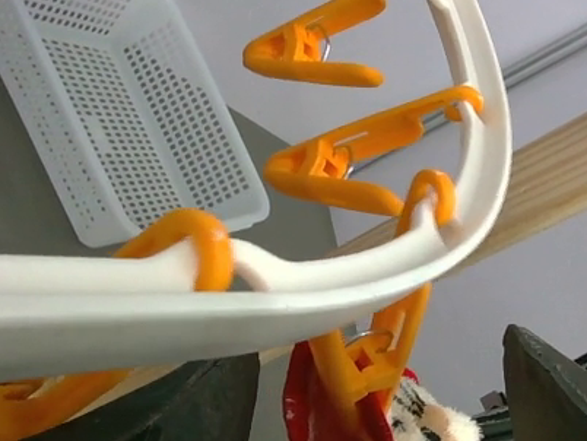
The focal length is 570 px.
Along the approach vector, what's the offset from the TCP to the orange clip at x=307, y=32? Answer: ~0.101 m.
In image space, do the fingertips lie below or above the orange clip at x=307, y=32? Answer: Below.
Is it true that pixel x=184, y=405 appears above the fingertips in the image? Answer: No.
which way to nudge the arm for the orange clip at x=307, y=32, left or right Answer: Left.
